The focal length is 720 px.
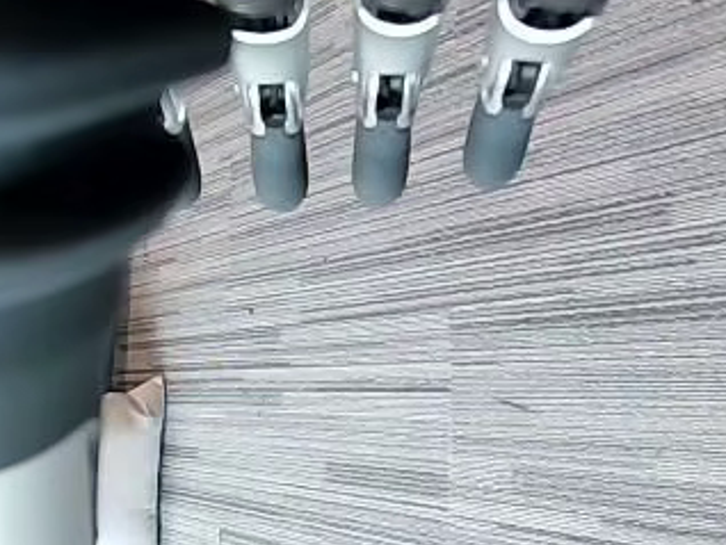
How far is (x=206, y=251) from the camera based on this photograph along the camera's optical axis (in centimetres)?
114.8

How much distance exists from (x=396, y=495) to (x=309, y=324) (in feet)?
0.845

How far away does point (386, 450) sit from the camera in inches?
34.29

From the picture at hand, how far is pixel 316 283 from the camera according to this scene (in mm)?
982

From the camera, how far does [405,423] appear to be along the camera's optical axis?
85.8 cm

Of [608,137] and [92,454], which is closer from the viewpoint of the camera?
[92,454]

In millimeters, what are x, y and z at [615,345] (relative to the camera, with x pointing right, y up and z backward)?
(231, -70, -713)

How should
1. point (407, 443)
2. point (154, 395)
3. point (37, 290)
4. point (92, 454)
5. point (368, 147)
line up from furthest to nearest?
point (154, 395) → point (407, 443) → point (368, 147) → point (92, 454) → point (37, 290)

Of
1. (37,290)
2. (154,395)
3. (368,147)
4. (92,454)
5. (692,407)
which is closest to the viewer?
(37,290)

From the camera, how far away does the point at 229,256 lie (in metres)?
1.109

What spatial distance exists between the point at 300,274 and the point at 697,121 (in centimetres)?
49.7

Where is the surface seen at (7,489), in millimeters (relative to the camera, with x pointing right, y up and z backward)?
(-42, -26, -79)

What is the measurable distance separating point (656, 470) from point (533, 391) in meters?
0.133

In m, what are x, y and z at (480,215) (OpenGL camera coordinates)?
(0.126, 0.060, -0.825)

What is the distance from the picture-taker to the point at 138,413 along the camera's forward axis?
1.166m

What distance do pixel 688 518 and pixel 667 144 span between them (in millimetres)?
327

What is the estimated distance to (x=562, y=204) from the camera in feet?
2.505

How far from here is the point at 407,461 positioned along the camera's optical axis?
84.8 cm

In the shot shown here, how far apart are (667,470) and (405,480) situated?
0.934 ft

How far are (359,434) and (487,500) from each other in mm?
186

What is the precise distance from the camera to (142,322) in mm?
1259

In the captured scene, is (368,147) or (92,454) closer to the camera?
(92,454)

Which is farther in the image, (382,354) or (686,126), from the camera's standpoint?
(382,354)
